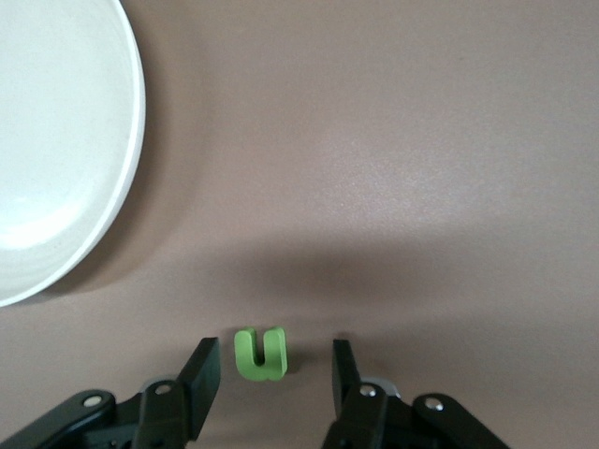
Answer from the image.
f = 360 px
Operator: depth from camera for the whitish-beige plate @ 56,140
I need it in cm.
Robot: Maybe 20.4 cm.
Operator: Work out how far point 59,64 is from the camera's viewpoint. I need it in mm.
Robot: 204 mm from the camera.
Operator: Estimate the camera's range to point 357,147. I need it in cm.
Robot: About 17.1 cm from the camera.
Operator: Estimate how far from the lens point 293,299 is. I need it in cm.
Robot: Close to 17.6 cm.
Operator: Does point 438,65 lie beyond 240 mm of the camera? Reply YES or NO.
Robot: NO
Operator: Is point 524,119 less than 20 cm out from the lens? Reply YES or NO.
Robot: YES
